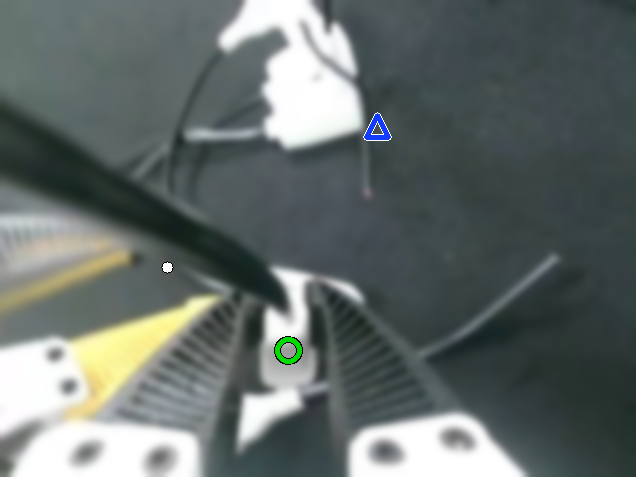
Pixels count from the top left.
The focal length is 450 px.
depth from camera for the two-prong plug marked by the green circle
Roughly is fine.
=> ~12 cm
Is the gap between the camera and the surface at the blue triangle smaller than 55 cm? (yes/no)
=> yes
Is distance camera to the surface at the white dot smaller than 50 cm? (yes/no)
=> yes
